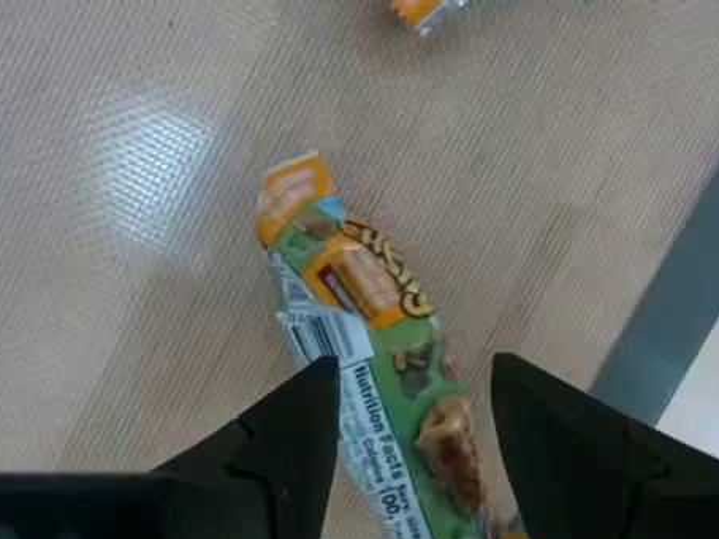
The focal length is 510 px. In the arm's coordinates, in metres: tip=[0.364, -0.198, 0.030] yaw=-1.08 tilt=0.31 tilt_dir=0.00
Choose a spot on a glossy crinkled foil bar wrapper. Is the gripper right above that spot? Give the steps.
Glossy crinkled foil bar wrapper: at (357, 317)
Where the gripper would land: (403, 361)
Error right in the image ≈ -0.011 m
Error up in the image ≈ 0.011 m
Image right, in the arm's axes = (cos(yaw), sin(yaw)) = (cos(-1.08), sin(-1.08)) = (0.471, -0.882)
Image up, in the arm's axes = (-sin(yaw), cos(yaw)) = (0.882, 0.471)
Move = error right * image right + error up * image up = -0.011 * (0.471, -0.882) + 0.011 * (0.882, 0.471) = (0.005, 0.015) m
New position = tip + move = (0.364, -0.198) + (0.005, 0.015) = (0.369, -0.183) m
Distance to move = sqrt(0.005^2 + 0.015^2) = 0.016 m
Lined up (within 0.02 m)? 0.016 < 0.02, so yes
